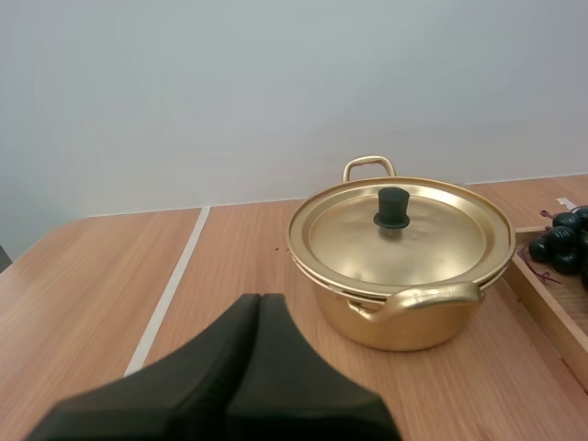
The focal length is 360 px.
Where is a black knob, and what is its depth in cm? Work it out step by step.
Position in the image: (392, 197)
Edges: (391, 187), (391, 228)
Span in the image = 228 − 187 = 41 px
True span ≈ 3.1 cm
Distance from the camera = focal length × true span / span in the image = 360 × 3.1 / 41 = 27.2 cm
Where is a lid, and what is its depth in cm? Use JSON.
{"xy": [377, 236], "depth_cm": 26.2}
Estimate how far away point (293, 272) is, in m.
0.36
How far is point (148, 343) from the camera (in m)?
0.29
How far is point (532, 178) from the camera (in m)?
0.48
